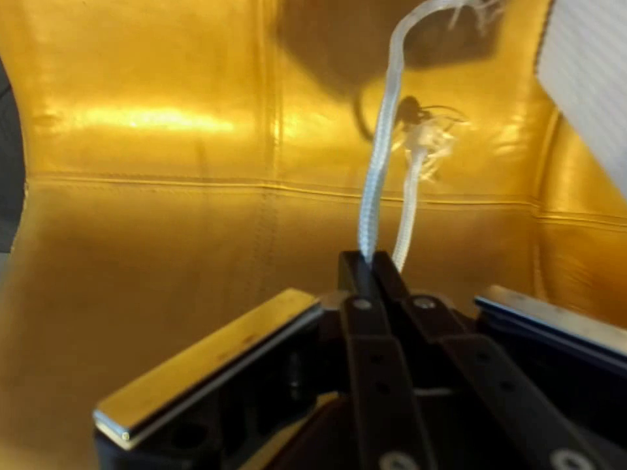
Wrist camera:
**Tell me if pixel x=190, y=162 is farther away than pixel x=138, y=332.**
yes

**Tell me if pixel x=68, y=395 is farther away than pixel x=438, y=237.**
no

**Tell me if pixel x=186, y=112 is farther away than pixel x=104, y=334.**
yes

**How far from the camera would you say pixel x=617, y=323 is?**
14.1 in

